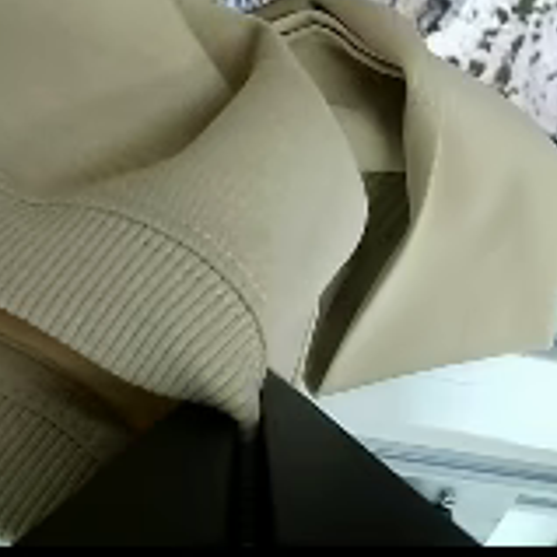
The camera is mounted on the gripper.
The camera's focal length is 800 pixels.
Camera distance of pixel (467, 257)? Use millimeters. 354
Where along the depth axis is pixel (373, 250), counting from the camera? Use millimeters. 362
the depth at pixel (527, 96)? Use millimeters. 349
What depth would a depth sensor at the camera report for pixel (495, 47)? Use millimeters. 335
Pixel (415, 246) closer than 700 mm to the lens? Yes
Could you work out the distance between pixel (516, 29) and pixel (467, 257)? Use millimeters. 95
